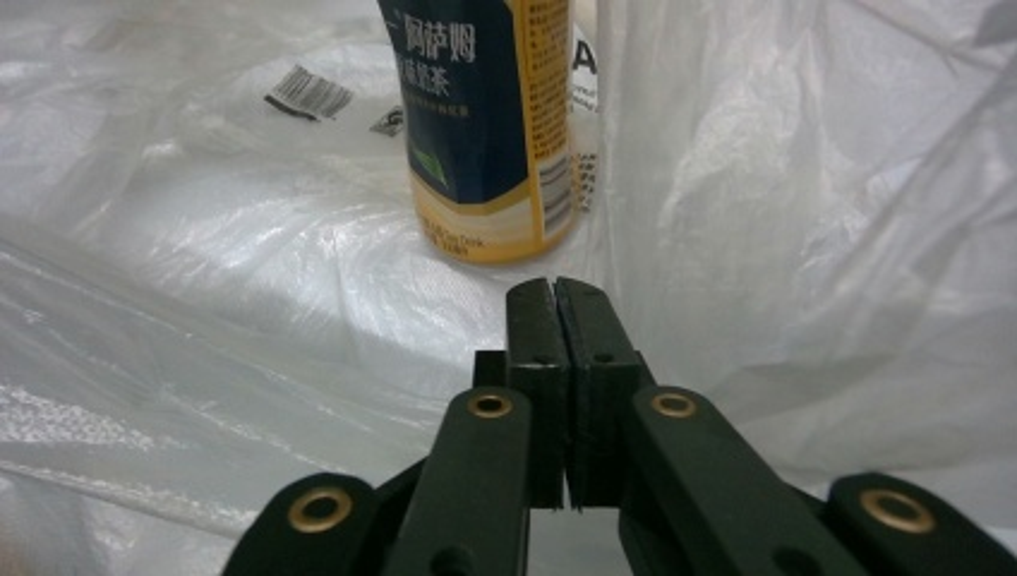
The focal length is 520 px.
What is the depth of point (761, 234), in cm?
18.4
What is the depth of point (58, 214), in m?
0.217
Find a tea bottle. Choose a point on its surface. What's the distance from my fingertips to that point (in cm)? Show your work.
Where the fingertips would meet: pixel (548, 317), depth ~ 11.2 cm
Tea bottle: pixel (492, 118), depth ~ 14.0 cm
Forward = object depth - fingertip depth = 14.0 - 11.2 = 2.8 cm
Right of the fingertips ~ -1.3 cm
Down from the fingertips ~ -5.2 cm
Total distance = sqrt(forward**2 + right**2 + down**2) = sqrt(2.8**2 + (-1.3)**2 + (-5.2)**2) = 6.0 cm
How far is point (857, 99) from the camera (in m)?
0.232
